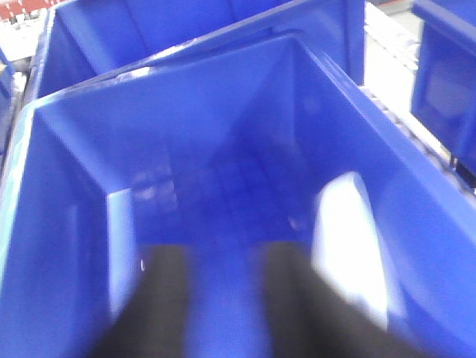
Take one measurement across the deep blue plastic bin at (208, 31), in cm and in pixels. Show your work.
Physical size ~ 48.9 cm
Endpoints: (40, 40), (362, 23)
Size in the image = sqrt((362 - 40)**2 + (40 - 23)**2) = 322 px
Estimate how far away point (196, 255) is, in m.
0.487
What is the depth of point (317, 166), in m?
0.523
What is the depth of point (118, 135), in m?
0.532
